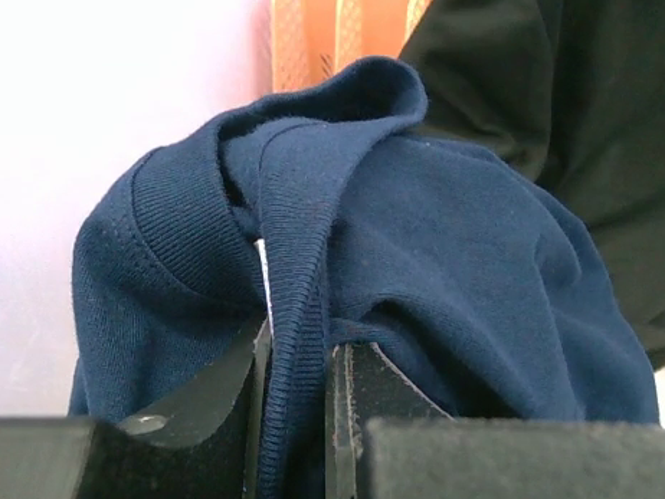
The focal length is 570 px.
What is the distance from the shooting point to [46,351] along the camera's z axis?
474 mm

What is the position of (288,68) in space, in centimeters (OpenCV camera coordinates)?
(-5.7, -23.6, 73.1)

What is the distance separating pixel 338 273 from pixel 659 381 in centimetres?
62.5

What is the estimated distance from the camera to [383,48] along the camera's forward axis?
2.417ft

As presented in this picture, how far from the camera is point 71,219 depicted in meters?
0.47

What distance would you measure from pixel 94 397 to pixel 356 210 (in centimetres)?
7.4

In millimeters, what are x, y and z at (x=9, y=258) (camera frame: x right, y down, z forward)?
(-239, 6, 417)

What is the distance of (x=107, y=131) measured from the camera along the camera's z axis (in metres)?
0.49

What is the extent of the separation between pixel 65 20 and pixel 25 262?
184 mm

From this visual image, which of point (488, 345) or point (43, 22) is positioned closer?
point (488, 345)

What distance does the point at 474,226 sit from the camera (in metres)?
0.15

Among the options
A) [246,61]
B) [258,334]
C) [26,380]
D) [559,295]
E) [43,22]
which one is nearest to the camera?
[258,334]

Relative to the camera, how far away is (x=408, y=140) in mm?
145

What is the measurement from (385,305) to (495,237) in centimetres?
4.6

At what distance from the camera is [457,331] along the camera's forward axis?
12.4 cm

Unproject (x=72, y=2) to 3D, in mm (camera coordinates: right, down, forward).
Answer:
(-195, -185, 420)

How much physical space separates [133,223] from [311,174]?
0.132 ft

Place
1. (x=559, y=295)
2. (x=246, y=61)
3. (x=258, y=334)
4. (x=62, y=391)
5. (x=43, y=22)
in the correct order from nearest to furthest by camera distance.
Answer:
(x=258, y=334)
(x=559, y=295)
(x=43, y=22)
(x=62, y=391)
(x=246, y=61)

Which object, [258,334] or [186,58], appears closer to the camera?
[258,334]

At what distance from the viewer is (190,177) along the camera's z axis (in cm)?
12.5

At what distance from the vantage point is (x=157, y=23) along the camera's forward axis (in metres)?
0.52

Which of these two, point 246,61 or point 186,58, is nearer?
point 186,58

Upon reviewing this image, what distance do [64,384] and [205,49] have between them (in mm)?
364
